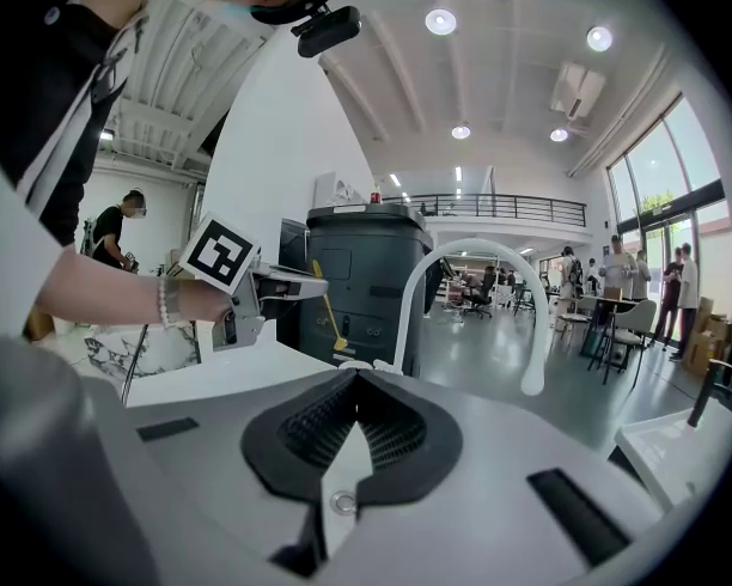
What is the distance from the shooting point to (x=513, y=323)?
2.87 metres

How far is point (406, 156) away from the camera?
14.910ft

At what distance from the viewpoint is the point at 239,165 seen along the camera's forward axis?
41.2cm

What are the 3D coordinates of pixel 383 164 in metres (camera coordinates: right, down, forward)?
(0.564, -4.002, 4.869)

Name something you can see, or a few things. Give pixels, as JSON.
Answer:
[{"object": "thin gold spoon", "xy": [340, 341]}]

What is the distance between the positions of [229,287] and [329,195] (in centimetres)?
195.3

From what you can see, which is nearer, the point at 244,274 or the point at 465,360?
the point at 244,274

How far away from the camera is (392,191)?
5518 millimetres

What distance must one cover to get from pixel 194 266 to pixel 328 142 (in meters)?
2.62

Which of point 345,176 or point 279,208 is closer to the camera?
point 279,208

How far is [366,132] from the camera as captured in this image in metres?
4.15

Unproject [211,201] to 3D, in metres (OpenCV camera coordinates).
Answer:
(-0.513, -0.299, 0.441)

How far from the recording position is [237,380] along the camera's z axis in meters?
0.36

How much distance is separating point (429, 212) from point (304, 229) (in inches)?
186.34

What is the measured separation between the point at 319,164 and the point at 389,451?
96.42 inches

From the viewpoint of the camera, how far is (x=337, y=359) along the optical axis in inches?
29.11

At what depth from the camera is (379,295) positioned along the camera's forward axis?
0.68 metres

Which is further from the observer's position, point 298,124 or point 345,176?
point 345,176
